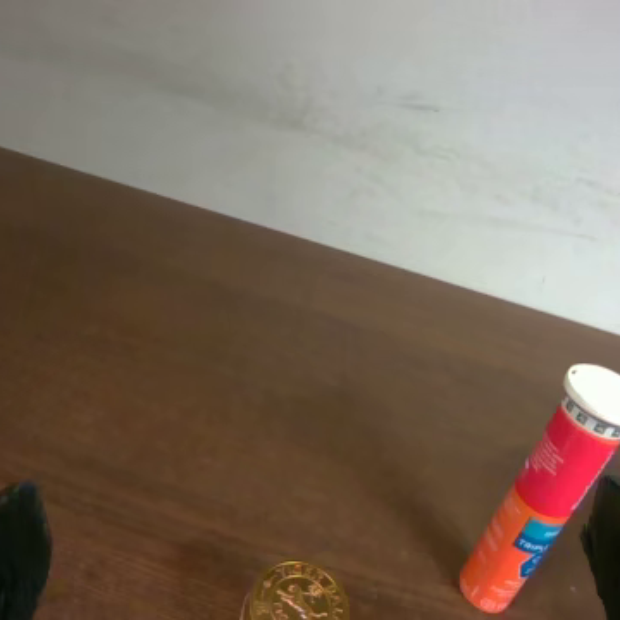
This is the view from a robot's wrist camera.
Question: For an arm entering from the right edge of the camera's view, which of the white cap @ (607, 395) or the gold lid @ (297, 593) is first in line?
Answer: the white cap

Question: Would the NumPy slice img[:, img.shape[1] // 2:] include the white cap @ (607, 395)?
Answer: yes

